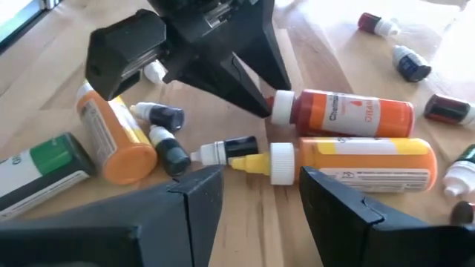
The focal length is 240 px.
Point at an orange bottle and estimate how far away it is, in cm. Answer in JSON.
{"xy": [126, 154], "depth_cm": 15.3}
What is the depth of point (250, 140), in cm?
17.1
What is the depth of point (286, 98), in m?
0.18
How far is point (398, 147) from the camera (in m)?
0.14
